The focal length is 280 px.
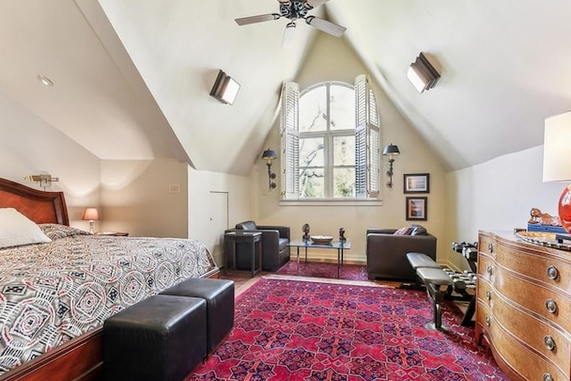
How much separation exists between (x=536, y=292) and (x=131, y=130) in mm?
4319

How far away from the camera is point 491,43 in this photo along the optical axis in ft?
6.83

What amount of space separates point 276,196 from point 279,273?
1.83 m

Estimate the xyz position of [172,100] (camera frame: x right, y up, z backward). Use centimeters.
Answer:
(-129, 103, -327)

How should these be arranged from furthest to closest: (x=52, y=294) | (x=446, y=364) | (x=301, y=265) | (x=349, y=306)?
(x=301, y=265) → (x=349, y=306) → (x=446, y=364) → (x=52, y=294)

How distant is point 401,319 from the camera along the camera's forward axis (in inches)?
110

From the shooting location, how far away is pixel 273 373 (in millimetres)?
1957

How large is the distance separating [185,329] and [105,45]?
253 cm

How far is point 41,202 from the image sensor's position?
3551mm

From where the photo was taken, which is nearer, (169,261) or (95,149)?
(169,261)

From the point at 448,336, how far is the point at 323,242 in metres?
2.26

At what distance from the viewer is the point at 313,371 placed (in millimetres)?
1988

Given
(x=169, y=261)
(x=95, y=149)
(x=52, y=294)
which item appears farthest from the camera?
(x=95, y=149)

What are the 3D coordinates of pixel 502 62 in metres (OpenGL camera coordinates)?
(1.63, 0.96, -2.11)

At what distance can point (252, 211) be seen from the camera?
6047mm

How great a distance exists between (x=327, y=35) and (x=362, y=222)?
3.63 metres

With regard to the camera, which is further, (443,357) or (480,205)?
(480,205)

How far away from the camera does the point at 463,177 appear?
14.1ft

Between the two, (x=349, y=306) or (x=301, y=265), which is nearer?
(x=349, y=306)

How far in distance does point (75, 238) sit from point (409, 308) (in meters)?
3.79

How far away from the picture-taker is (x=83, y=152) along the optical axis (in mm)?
4179

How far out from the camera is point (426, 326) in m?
2.64

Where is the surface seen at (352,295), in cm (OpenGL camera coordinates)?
(83, -130, -348)
